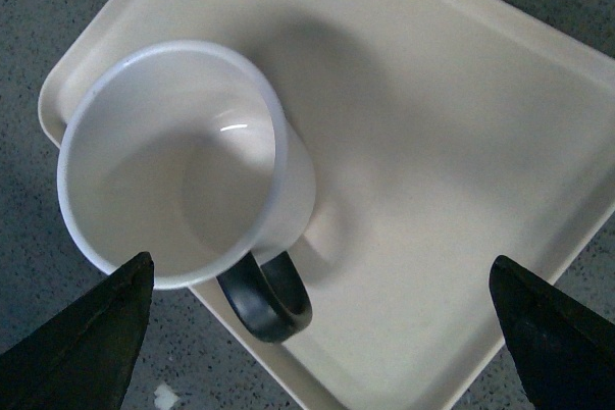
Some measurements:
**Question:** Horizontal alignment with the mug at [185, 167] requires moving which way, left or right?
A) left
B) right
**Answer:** A) left

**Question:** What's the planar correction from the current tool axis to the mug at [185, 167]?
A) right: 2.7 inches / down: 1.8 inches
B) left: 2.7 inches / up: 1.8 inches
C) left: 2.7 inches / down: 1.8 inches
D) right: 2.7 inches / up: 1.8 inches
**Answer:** C) left: 2.7 inches / down: 1.8 inches

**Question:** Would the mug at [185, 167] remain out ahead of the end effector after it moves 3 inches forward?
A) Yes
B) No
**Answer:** A) Yes

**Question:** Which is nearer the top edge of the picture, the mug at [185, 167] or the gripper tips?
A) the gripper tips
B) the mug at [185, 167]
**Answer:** B) the mug at [185, 167]

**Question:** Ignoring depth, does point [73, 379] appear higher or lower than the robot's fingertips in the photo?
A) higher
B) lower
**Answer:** B) lower

